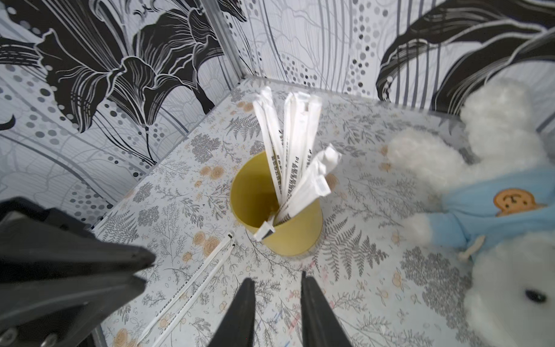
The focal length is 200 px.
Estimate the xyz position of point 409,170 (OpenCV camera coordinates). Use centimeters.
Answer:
(22.5, -0.5, 34.5)

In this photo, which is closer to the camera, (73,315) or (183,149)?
(73,315)

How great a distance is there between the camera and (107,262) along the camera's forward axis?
0.119 meters

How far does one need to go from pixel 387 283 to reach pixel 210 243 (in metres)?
0.326

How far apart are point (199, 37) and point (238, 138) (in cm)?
36.1

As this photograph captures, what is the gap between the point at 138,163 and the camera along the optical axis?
663 mm

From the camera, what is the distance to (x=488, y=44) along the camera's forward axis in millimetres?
333

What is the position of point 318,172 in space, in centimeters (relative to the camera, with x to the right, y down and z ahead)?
(3.3, -0.1, 16.3)

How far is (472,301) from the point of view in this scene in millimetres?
241

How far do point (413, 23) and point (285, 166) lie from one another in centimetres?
36.3

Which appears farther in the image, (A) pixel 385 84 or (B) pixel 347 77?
(B) pixel 347 77

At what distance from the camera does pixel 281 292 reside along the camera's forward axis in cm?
33.4

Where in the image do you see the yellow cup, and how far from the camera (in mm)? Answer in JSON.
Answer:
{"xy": [292, 238], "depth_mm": 264}

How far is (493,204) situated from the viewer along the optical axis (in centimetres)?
24.0

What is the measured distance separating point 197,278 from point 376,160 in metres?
0.414

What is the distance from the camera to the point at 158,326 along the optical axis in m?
0.365

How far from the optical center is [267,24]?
579 millimetres

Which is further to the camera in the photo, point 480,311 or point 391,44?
point 391,44
